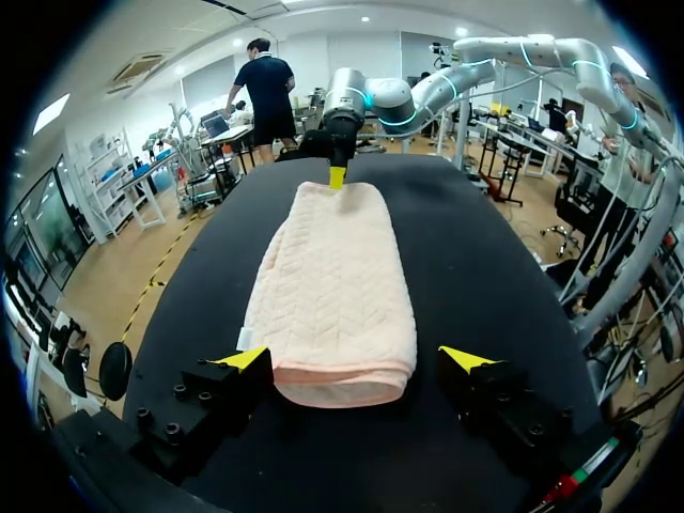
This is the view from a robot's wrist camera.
Which one is farther, camera-wise: point [195, 321] or point [213, 139]?
=> Point [213, 139].
Can you tell how far point [250, 271] is from the camera?
=> About 32.2 centimetres.
How far away does point [465, 244] sit from the point where this was shot?
=> About 34.6 centimetres.
